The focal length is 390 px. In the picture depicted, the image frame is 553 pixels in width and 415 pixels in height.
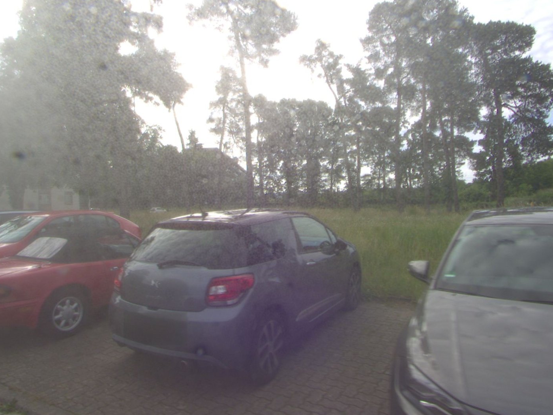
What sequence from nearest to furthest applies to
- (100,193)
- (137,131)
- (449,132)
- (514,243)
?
(514,243) → (137,131) → (100,193) → (449,132)

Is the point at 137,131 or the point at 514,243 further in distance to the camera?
the point at 137,131

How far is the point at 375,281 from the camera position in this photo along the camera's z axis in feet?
21.4

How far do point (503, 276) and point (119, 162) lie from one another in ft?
55.6

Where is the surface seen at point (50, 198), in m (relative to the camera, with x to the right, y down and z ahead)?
(-37.63, -1.49, 62.67)

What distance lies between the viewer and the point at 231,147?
59894mm

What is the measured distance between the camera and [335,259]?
493cm

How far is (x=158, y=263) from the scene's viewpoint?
131 inches

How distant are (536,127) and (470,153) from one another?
8.75m

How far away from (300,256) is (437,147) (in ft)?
174

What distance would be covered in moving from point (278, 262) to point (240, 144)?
58250 mm

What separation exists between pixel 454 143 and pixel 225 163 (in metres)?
31.3

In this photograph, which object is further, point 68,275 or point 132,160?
point 132,160

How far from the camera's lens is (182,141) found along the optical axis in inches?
1730

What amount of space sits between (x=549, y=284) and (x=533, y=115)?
147ft

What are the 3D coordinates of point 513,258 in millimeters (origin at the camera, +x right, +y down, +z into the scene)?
(2038, 422, 3445)

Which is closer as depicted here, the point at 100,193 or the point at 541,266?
the point at 541,266

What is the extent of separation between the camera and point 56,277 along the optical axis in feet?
14.4

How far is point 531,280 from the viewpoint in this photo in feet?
11.3

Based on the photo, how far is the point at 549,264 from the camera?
13.4 ft

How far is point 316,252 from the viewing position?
454 cm

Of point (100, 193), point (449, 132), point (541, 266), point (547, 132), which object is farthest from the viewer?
point (449, 132)

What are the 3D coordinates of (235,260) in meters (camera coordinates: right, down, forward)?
(-0.34, 0.42, 3.19)
